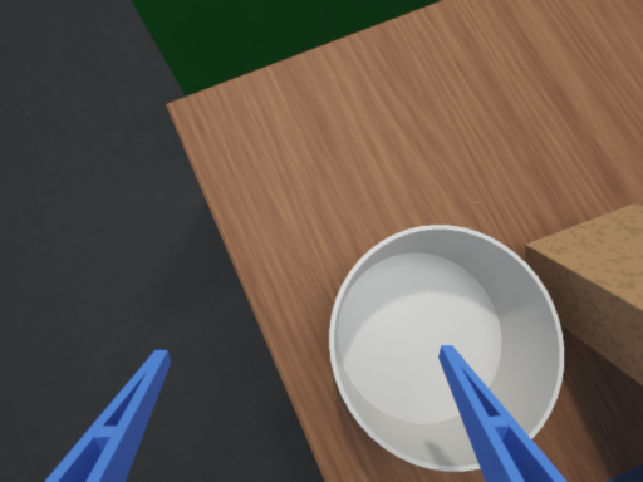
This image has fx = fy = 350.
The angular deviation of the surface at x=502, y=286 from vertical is 9 degrees.
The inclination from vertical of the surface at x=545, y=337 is 4 degrees.
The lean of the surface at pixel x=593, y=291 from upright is 1 degree.
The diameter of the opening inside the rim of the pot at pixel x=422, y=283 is 103 mm.
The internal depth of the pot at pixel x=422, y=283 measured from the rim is 39 mm.
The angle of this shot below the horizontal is 79 degrees.
